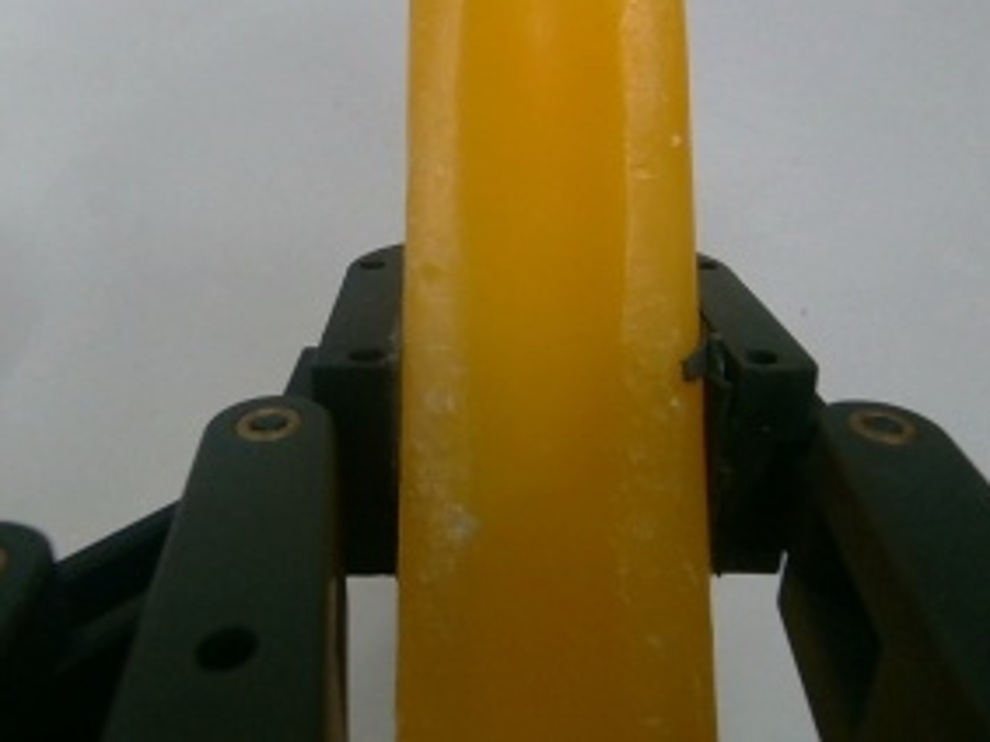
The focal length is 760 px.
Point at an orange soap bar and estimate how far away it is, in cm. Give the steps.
Position in the image: (550, 575)
Opposite edges: (404, 330), (697, 330)
Apparent size = 697 - 404 = 293 px
Physical size ≈ 3.3 cm
Depth = focal length * physical size / apparent size = 760 * 3.3 / 293 = 8.6 cm
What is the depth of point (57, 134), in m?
0.200
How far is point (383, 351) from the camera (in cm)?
8.5
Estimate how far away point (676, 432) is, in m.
0.082
